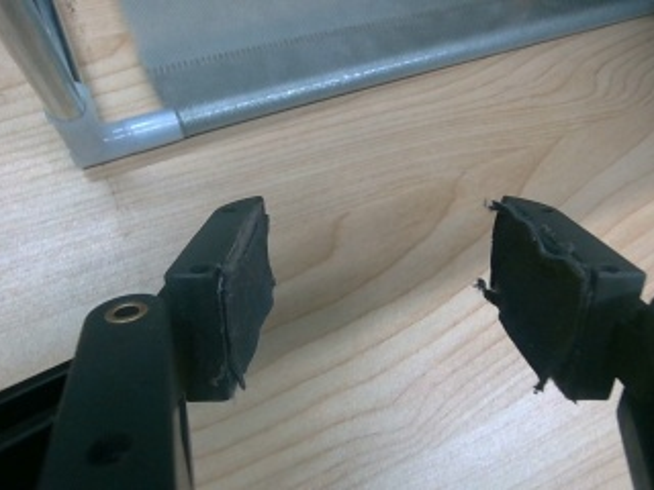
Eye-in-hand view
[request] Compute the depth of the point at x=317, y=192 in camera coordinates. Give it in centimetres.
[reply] about 16.3 cm
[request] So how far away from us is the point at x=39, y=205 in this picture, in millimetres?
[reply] about 146 mm
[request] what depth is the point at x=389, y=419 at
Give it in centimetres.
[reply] about 14.3 cm
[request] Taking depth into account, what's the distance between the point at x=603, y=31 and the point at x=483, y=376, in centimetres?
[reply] about 18.9 cm
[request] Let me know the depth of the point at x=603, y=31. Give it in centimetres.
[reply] about 21.7 cm
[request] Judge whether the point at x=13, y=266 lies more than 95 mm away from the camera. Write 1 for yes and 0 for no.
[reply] 1
